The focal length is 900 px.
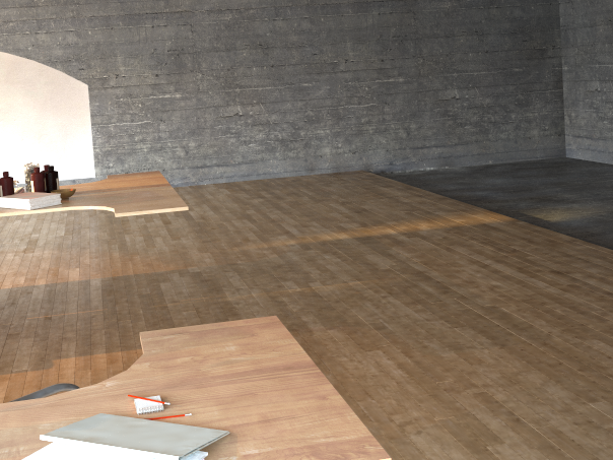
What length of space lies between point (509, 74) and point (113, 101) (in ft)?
17.7

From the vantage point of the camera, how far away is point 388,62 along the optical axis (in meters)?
11.9

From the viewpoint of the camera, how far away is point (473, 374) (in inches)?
163

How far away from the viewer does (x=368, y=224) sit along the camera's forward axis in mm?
7950

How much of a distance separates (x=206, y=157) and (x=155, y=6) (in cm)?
203

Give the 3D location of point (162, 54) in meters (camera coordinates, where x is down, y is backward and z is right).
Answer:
(-2.22, -11.13, -1.82)

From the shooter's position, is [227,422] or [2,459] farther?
[227,422]

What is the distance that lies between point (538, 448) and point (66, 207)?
2801 millimetres

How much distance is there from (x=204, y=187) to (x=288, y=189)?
1.27 meters

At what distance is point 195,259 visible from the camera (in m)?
6.94

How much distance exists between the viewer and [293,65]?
37.9ft

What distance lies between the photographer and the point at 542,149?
41.3 ft

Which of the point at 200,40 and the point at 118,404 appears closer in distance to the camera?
the point at 118,404

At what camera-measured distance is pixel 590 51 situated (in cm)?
1173

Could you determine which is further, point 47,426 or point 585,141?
point 585,141

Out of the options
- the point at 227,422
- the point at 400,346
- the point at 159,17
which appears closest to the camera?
the point at 227,422

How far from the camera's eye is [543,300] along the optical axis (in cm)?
525

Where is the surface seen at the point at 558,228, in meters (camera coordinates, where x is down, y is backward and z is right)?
(-0.02, -7.67, 2.12)

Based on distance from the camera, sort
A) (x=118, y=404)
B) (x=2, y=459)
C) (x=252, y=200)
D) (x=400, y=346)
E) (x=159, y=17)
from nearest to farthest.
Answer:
1. (x=2, y=459)
2. (x=118, y=404)
3. (x=400, y=346)
4. (x=252, y=200)
5. (x=159, y=17)

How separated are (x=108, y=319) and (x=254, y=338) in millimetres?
3250

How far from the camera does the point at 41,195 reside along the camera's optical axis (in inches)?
197

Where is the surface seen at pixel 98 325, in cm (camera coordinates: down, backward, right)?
(55, -527, -121)

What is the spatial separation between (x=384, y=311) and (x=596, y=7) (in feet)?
25.6
